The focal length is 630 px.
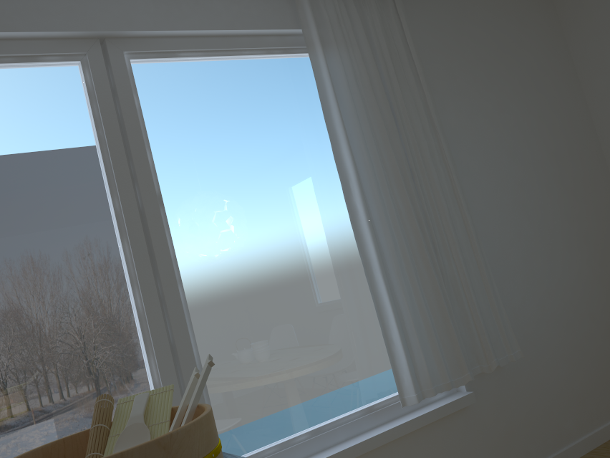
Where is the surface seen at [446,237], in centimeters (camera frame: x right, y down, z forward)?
(71, 4, 319)

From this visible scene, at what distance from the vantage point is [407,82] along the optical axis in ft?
10.9

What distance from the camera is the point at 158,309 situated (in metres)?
2.53

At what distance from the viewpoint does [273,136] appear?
3.00 metres

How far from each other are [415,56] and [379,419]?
1854 mm

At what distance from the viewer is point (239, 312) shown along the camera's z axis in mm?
2734

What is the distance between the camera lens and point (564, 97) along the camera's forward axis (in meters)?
4.05

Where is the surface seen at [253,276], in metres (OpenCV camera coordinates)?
(-0.23, 0.21, 2.80)

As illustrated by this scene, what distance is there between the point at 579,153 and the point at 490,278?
4.22ft

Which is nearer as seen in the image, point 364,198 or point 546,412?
point 364,198

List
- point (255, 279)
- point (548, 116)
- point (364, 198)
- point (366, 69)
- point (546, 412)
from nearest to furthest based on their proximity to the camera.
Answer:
point (255, 279) < point (364, 198) < point (366, 69) < point (546, 412) < point (548, 116)

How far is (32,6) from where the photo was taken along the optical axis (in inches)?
96.5

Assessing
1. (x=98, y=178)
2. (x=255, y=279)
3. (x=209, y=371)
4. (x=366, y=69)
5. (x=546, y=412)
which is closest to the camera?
(x=209, y=371)

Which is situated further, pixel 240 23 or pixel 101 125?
pixel 240 23

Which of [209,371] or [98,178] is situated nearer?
[209,371]

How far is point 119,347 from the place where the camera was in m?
2.46

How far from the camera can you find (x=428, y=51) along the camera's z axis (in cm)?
352

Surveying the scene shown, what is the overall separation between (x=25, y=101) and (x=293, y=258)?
1.31 metres

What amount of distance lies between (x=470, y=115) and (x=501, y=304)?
107cm

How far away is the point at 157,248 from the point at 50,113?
2.24 ft

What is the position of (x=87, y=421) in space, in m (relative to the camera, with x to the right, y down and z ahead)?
(-0.80, 0.71, 2.35)

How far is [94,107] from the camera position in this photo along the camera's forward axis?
101 inches

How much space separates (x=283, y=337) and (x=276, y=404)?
284 millimetres
